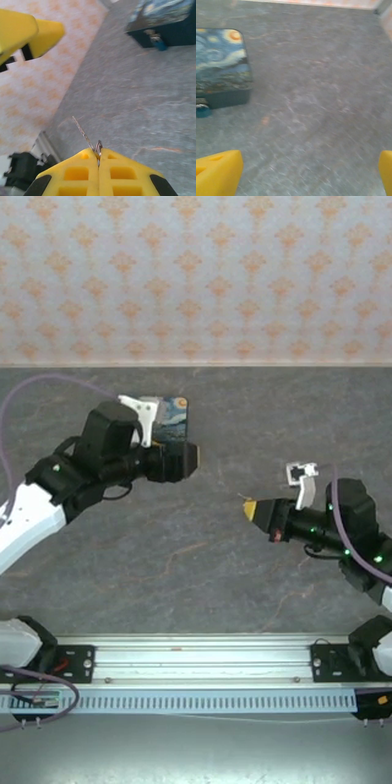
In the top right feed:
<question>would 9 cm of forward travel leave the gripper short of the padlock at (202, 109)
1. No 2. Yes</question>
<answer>2.</answer>
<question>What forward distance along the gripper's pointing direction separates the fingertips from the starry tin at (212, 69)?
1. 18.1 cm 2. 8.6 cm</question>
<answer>1.</answer>
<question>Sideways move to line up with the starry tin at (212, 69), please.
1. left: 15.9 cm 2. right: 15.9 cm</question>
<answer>1.</answer>
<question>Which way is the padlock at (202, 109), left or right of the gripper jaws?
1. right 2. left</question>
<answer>2.</answer>
